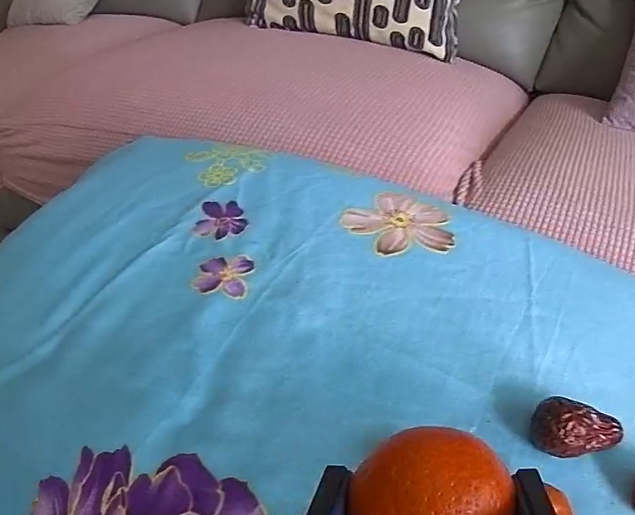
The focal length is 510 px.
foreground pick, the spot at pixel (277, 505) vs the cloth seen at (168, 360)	the spot at pixel (277, 505)
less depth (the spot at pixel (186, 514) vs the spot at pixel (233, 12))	the spot at pixel (186, 514)
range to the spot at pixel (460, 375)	11.0 in
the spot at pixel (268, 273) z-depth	13.5 in
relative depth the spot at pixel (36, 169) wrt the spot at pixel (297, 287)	14.9 in
